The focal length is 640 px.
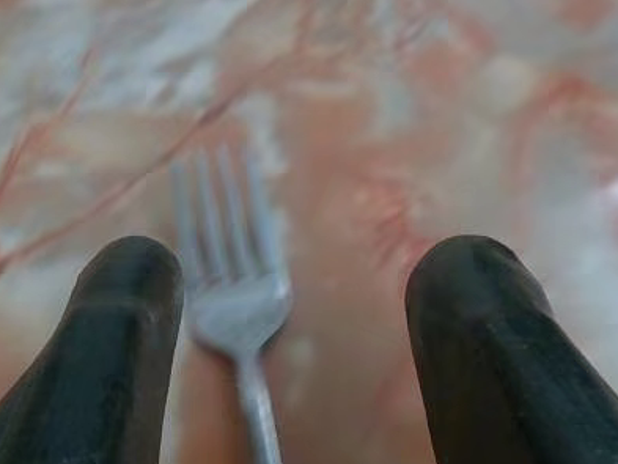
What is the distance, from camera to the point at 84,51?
0.752 feet

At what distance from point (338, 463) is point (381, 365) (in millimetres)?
24

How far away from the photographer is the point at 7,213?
0.178m

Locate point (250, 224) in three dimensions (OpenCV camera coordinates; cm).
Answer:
(-1.6, -0.2, 16.8)

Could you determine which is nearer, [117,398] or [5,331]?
[117,398]

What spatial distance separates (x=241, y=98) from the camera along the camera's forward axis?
0.667ft

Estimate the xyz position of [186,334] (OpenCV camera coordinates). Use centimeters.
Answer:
(-2.9, 2.4, 14.7)

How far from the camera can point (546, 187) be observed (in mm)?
170

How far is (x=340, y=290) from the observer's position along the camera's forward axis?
0.153 meters

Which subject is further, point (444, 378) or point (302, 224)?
point (302, 224)

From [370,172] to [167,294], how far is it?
0.095 meters

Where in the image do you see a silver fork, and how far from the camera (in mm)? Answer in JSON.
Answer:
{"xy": [235, 288], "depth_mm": 155}

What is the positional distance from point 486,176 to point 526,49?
0.193ft

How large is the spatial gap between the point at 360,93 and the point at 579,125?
6.2 centimetres

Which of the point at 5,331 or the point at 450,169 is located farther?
the point at 450,169

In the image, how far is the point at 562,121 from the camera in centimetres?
18.6

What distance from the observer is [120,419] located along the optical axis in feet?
0.203

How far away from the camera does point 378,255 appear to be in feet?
0.523
